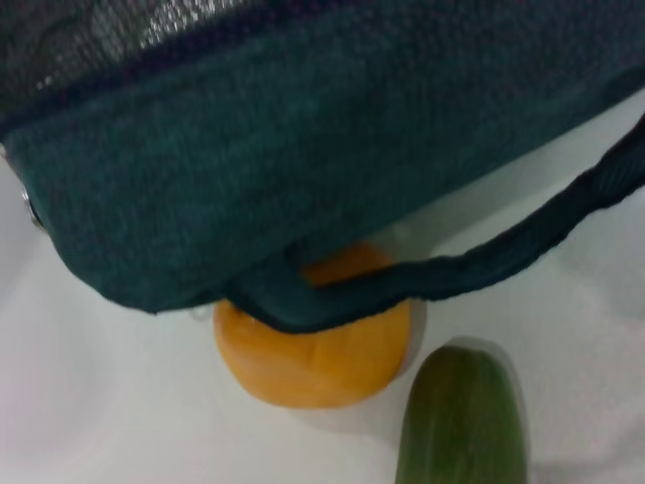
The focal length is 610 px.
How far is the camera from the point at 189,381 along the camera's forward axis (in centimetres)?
29.9

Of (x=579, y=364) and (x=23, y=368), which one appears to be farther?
(x=23, y=368)

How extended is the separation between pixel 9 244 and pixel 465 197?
0.242 m

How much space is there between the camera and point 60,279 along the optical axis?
32.3 cm

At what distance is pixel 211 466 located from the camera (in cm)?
29.2

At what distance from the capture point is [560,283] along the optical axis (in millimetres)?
248

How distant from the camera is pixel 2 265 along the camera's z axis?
0.332m

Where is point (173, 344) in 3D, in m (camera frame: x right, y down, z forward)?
(-0.077, 0.049, 0.304)

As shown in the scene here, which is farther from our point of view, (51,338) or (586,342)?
(51,338)

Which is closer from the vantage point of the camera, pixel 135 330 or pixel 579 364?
pixel 579 364

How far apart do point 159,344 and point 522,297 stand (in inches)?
6.88

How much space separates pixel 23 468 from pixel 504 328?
0.256m

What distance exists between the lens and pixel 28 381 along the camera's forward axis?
0.325m

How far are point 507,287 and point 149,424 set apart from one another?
0.184m

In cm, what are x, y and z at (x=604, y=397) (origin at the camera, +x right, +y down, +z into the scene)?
(10.8, 6.0, 24.2)

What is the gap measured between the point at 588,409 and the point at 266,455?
0.463 ft

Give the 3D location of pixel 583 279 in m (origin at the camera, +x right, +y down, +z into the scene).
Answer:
(0.101, 0.014, 0.246)

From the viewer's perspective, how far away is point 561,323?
0.247 m

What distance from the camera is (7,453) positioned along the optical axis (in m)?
0.325

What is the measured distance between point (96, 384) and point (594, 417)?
0.768ft

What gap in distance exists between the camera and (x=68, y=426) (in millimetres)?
317
